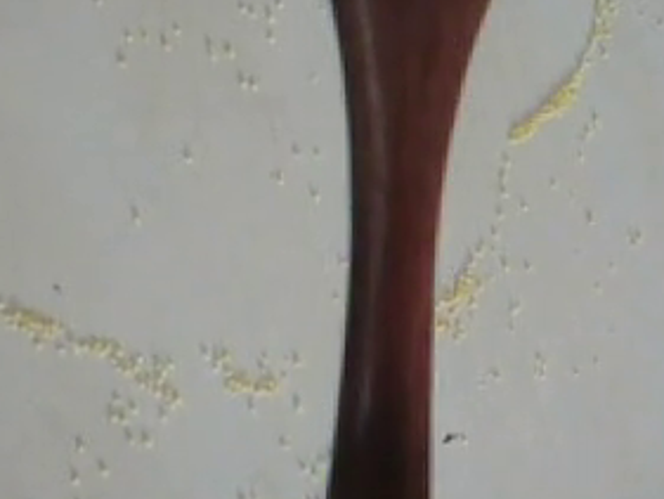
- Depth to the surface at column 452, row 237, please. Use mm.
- Maybe 299 millimetres.
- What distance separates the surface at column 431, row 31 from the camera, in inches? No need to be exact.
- 4 inches or so.
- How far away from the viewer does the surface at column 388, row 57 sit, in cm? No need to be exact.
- Roughly 11 centimetres from the viewpoint.
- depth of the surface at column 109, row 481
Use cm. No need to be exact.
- It's 26 centimetres away.
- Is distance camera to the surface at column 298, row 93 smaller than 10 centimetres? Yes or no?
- No.
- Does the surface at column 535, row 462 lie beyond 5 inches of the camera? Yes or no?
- Yes.
